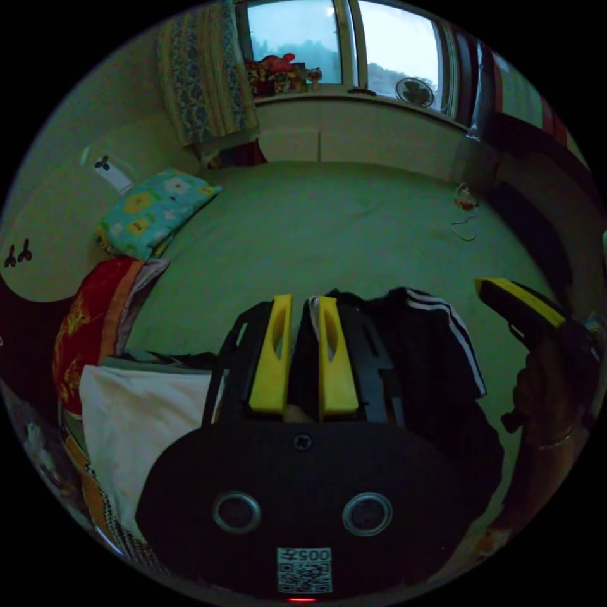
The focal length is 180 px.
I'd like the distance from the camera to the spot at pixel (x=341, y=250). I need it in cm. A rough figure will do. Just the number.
52
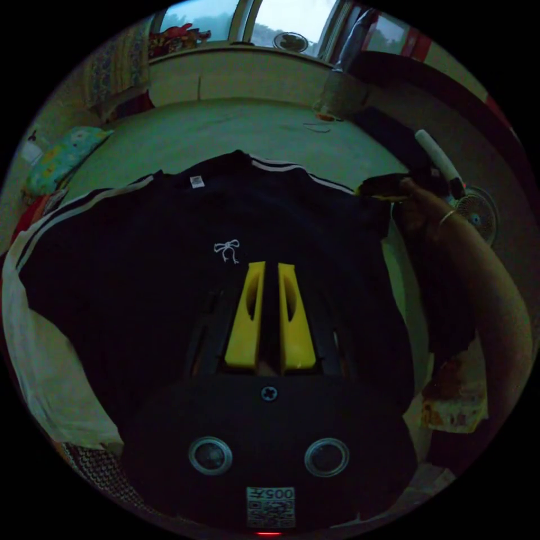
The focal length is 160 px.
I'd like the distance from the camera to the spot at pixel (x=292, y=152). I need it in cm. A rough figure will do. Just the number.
44
